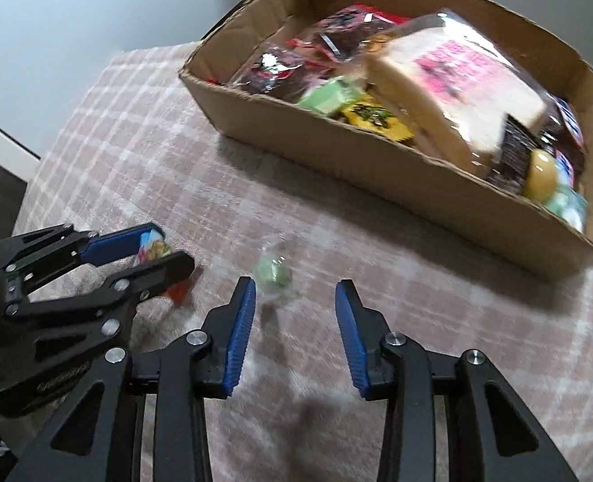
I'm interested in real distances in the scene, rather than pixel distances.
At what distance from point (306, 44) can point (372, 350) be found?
0.197 meters

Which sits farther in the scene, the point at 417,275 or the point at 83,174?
the point at 83,174

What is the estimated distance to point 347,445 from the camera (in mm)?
115

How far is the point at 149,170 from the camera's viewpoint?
0.192 metres

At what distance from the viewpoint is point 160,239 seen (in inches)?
5.81

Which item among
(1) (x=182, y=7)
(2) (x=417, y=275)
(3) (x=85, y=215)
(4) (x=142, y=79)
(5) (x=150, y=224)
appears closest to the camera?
(2) (x=417, y=275)

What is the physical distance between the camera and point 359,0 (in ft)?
0.534

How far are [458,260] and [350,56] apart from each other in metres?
0.150

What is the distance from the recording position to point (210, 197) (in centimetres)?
17.2

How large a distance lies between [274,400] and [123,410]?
0.097 metres

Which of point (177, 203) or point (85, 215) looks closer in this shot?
point (177, 203)

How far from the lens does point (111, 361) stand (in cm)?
6.1

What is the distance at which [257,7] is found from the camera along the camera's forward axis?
0.146 meters

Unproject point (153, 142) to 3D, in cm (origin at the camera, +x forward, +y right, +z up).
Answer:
(20.0, -12.1, 8.1)

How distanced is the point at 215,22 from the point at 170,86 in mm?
433

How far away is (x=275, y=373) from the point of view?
13.4 cm

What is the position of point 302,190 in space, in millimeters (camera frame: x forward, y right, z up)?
(160, 3, 29)

